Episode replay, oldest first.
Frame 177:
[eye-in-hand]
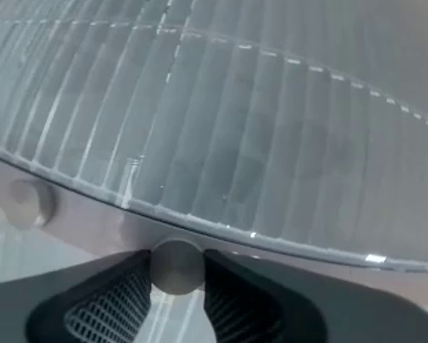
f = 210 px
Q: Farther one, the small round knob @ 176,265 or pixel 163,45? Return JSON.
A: {"value": "pixel 163,45"}
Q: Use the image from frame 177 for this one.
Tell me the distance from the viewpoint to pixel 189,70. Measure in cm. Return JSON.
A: {"value_cm": 15.7}
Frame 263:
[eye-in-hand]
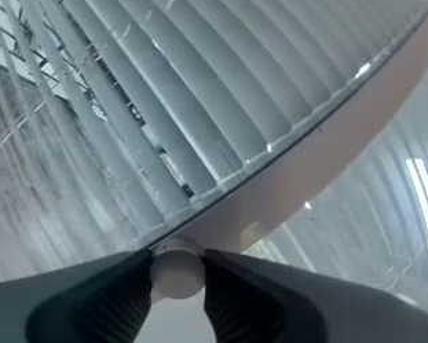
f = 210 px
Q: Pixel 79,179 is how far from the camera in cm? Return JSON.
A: {"value_cm": 14.4}
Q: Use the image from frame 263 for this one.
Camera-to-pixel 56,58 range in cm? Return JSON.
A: {"value_cm": 14.3}
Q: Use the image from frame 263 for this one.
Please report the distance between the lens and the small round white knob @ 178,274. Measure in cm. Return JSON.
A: {"value_cm": 10.8}
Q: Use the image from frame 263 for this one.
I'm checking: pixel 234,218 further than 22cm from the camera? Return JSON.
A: {"value": false}
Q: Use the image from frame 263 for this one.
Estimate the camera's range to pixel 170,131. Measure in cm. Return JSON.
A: {"value_cm": 15.1}
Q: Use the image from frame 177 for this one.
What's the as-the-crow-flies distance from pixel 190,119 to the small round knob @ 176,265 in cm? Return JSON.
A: {"value_cm": 10.2}
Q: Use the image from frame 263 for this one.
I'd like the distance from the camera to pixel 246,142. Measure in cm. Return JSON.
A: {"value_cm": 15.5}
